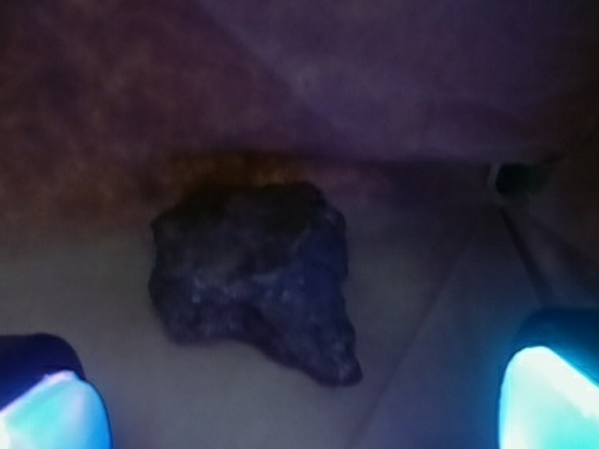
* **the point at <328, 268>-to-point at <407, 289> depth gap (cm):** 2
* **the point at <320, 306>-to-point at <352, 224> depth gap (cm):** 3
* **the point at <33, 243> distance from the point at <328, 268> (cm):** 6
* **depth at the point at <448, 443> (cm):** 9
